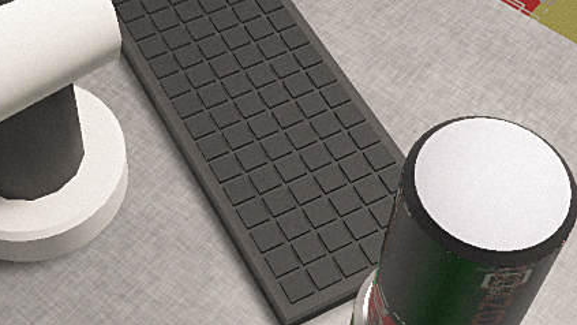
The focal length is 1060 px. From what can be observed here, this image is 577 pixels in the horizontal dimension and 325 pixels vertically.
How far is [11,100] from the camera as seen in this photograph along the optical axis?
54.5 centimetres

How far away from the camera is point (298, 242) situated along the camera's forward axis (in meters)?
0.669

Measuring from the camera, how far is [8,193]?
2.118ft

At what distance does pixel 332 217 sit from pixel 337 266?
0.033 meters

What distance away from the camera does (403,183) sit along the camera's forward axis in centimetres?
40.5

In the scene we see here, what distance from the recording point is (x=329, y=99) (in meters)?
0.731

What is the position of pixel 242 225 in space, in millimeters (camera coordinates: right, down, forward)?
(-29, 40, 676)

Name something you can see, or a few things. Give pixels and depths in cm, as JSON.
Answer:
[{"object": "can", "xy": [468, 246], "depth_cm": 38.8}, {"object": "keyboard", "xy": [235, 75], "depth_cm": 73.7}]

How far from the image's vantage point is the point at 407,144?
735 mm

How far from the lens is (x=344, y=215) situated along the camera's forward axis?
2.242 feet

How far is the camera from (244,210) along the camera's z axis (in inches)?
26.72

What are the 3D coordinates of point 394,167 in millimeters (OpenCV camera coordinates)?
(70, 3, 703)
